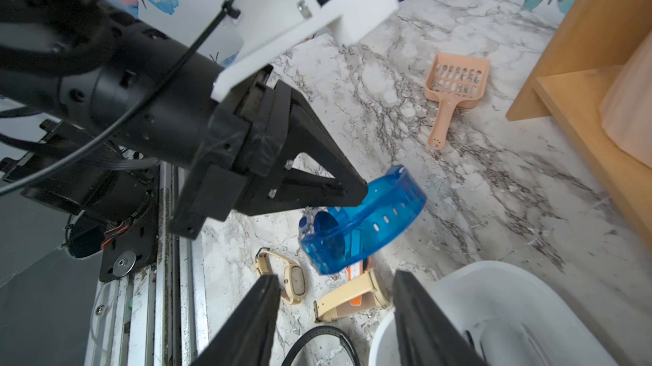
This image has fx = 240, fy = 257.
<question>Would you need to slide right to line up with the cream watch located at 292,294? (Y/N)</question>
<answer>N</answer>
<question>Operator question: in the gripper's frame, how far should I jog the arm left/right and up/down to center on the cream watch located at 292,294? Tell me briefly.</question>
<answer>It's 3.9cm left and 15.1cm down in the gripper's frame.</answer>
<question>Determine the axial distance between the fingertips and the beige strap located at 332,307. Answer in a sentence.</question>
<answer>Ignoring sideways offset, the beige strap located at 332,307 is ahead of the fingertips along the gripper's pointing direction by 8.6cm.</answer>
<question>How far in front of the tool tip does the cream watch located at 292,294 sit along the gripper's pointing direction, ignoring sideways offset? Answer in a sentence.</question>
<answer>The approach depth from the fingertips to the cream watch located at 292,294 is about 10.0cm.</answer>
